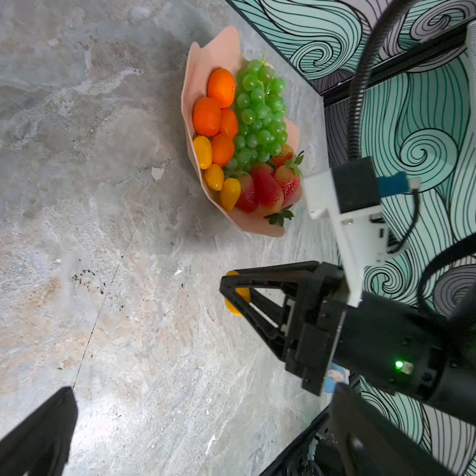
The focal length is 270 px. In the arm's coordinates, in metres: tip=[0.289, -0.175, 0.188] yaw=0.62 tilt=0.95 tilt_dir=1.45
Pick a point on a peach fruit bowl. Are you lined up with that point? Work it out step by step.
Peach fruit bowl: pixel (213, 50)
Going straight down, the gripper lands at: (52, 342)
Error right in the image ≈ 0.134 m
Error up in the image ≈ 0.310 m
Image right, in the arm's axes = (cos(yaw), sin(yaw)) = (cos(0.62), sin(0.62)) = (0.814, 0.581)
Image up, in the arm's axes = (-sin(yaw), cos(yaw)) = (-0.581, 0.814)
Move = error right * image right + error up * image up = 0.134 * (0.814, 0.581) + 0.310 * (-0.581, 0.814) = (-0.071, 0.330) m
Target = tip + move = (0.289, -0.175) + (-0.071, 0.330) = (0.218, 0.155) m
Length of the move = sqrt((-0.071)^2 + 0.330^2) = 0.338 m
Lined up (within 0.02 m)? 0.338 >= 0.02, so no
